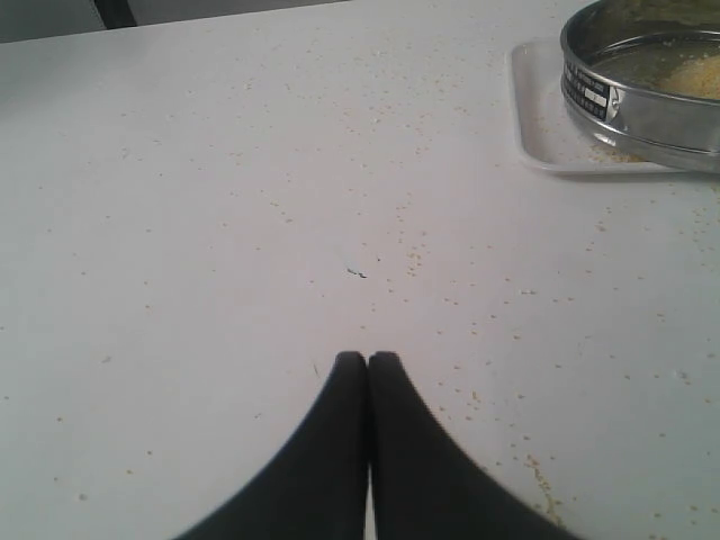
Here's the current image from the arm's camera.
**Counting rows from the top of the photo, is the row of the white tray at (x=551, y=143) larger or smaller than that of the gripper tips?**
The row number is smaller for the white tray at (x=551, y=143).

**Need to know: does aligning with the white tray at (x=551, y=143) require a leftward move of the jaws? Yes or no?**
No

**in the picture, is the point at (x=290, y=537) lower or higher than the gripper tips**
In the picture, the point at (x=290, y=537) appears lower than the gripper tips.

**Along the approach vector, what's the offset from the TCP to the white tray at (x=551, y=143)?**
Around 30.4 cm to go.

